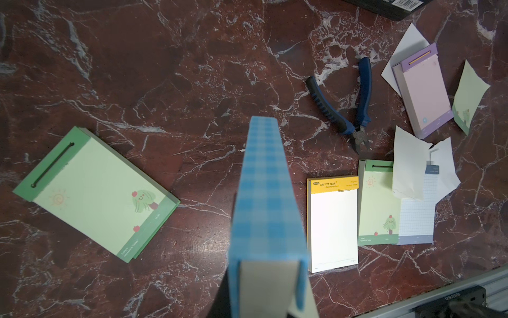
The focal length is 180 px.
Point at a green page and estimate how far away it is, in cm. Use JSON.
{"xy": [380, 206], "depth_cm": 32.1}
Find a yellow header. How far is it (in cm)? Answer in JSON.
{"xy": [336, 183], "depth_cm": 29.6}
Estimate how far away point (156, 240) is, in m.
0.248
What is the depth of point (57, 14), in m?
0.214
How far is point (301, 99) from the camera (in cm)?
29.3
